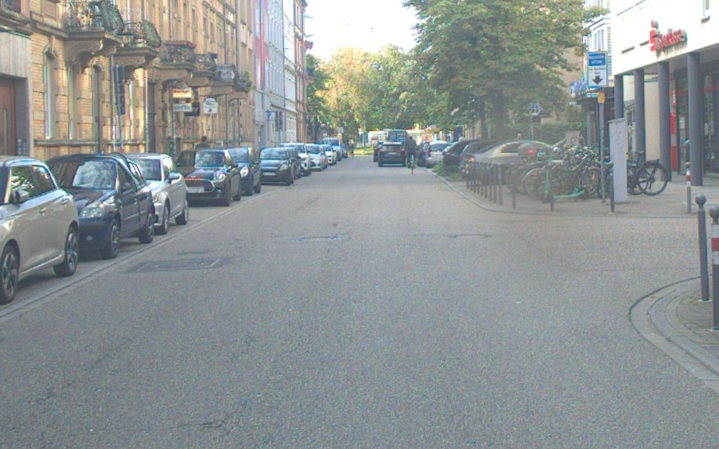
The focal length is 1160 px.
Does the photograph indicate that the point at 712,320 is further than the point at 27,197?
No

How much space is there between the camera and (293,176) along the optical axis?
46853 mm

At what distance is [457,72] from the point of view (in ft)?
158

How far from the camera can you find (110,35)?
105 feet

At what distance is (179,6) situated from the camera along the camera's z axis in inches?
1965

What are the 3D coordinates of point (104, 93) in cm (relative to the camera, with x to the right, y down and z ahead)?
(-793, -391, 3632)

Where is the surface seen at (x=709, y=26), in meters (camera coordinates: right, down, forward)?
(8.14, -4.39, 26.53)

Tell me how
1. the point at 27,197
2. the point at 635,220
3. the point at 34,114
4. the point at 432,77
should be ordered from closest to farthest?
the point at 27,197 → the point at 635,220 → the point at 34,114 → the point at 432,77

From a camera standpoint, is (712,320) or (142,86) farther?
(142,86)

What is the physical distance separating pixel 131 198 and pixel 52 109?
14394 mm

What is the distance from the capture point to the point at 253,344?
917cm

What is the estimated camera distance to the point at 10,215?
1266 centimetres

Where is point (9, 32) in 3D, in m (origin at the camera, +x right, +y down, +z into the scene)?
(-7.63, -3.99, 25.44)

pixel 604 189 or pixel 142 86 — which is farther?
pixel 142 86

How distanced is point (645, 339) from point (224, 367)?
3.30 m

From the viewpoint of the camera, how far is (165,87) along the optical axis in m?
46.5

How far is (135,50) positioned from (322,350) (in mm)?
30093

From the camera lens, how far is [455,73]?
1795 inches

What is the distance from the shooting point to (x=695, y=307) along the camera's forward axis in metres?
10.3

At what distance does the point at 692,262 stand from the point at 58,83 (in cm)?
2153

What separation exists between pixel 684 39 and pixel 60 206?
18.9 m

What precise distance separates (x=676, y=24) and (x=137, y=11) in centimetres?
2004

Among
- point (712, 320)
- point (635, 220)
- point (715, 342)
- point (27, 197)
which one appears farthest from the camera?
point (635, 220)
